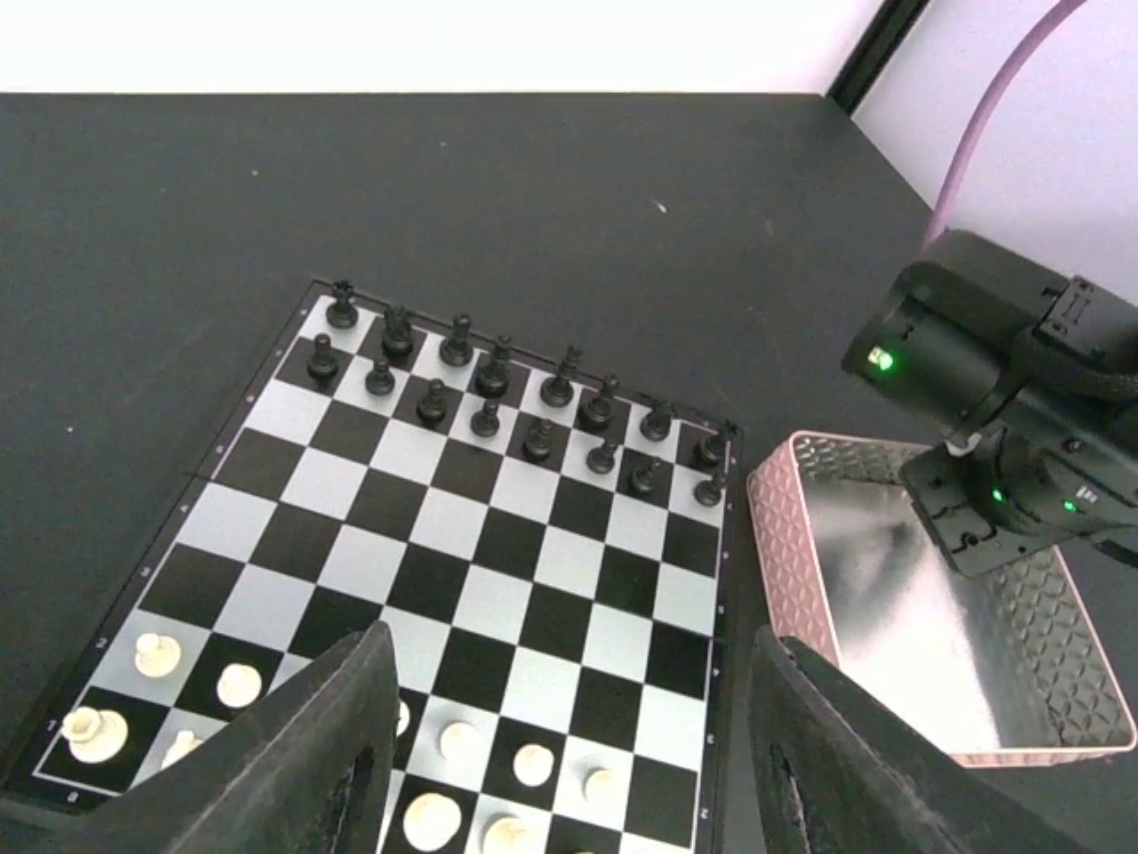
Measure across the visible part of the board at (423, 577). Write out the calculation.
Actual size ≈ 26.9 cm
Edge pixels: (153, 543), (722, 616)
Size in pixels = √((722 - 153)² + (616 - 543)²) = 574 px
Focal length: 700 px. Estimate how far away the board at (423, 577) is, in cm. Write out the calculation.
Depth = focal length · actual size / size in pixels = 700 · 26.9 / 574 = 32.8 cm
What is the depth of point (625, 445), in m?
0.398
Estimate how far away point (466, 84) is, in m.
0.583
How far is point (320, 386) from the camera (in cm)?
36.4
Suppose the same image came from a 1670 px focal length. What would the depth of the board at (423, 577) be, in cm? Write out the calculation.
Depth = focal length · actual size / size in pixels = 1670 · 26.9 / 574 = 78.3 cm
